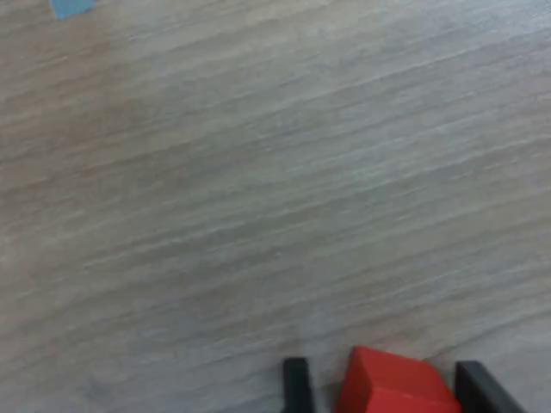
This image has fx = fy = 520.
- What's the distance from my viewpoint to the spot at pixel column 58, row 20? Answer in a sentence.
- It's roughly 5.6 inches from the lens.
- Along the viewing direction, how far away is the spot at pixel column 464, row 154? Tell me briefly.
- Somewhere near 6.1 inches.
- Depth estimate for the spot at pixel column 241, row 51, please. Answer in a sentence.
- I'd estimate 5.8 inches.
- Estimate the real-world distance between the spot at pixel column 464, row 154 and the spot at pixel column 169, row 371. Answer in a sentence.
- They're about 4.3 inches apart.
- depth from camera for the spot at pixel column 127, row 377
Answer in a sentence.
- That's 6.4 inches.
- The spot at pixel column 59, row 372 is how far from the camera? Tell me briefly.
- About 6.3 inches.
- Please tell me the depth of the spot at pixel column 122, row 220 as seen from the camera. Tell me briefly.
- Estimated at 6.0 inches.
